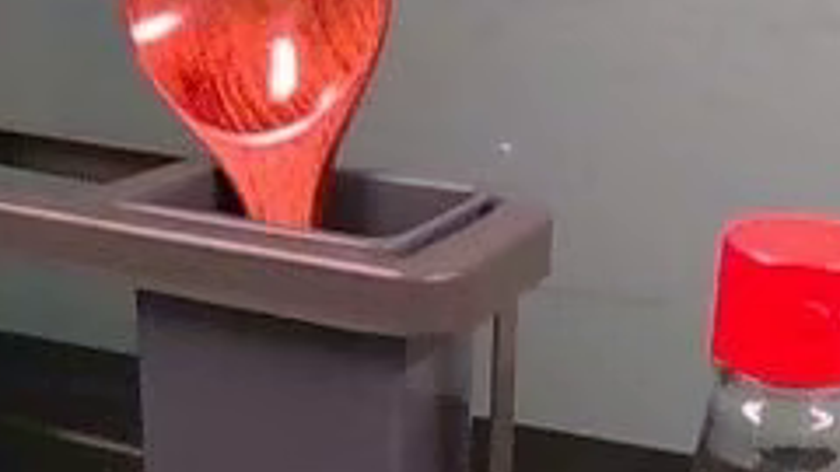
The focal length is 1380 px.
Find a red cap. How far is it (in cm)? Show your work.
Pixel: (799, 274)
Opposite edges: (794, 388), (809, 217)
Size in pixels = sqrt((809 - 794)^2 + (388 - 217)^2) = 172 px
True size: about 3.1 cm
Depth = focal length * true size / size in pixels = 1380 * 3.1 / 172 = 24.9 cm
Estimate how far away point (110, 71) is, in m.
0.935
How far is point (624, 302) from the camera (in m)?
0.866
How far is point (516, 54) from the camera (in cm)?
84.4
